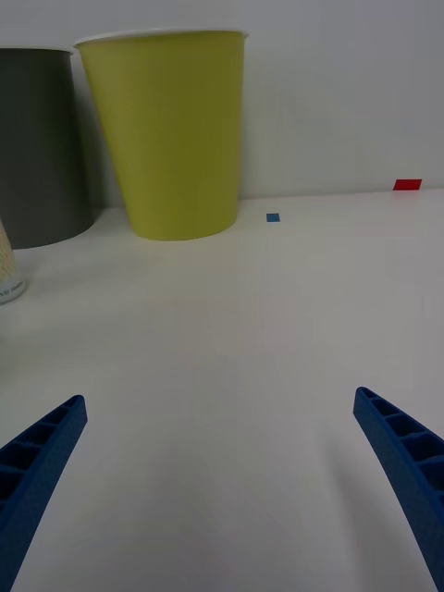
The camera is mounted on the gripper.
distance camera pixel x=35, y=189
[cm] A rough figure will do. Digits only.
47
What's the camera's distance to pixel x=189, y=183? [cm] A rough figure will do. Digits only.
45
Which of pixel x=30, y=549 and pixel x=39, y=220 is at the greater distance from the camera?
pixel x=39, y=220
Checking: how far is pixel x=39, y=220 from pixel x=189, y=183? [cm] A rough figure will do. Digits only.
22
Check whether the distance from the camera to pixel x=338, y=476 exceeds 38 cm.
No.
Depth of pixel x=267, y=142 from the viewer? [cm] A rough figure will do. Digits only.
59
